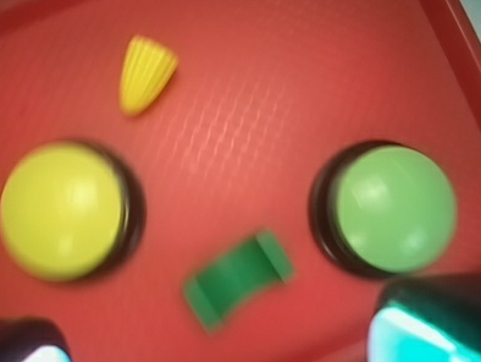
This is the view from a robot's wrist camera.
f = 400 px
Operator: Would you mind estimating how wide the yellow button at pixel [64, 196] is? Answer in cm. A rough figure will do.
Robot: 7 cm
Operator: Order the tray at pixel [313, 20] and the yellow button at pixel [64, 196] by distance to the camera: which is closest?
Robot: the yellow button
